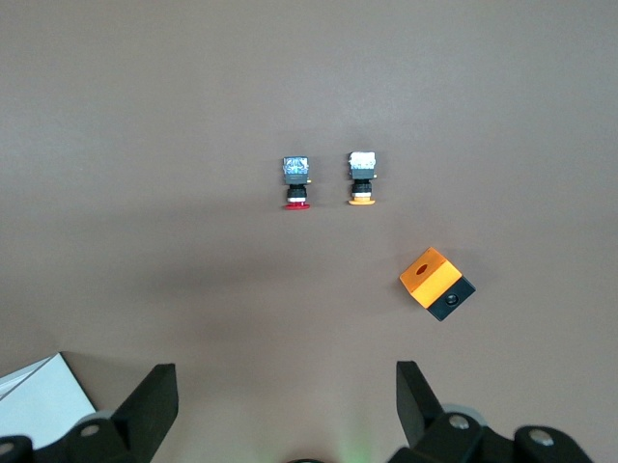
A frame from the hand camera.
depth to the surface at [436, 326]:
62.5 cm
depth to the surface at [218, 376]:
64.5 cm
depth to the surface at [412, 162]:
56.1 cm
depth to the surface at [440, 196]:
57.4 cm
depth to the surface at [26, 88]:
53.4 cm
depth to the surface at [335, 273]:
60.3 cm
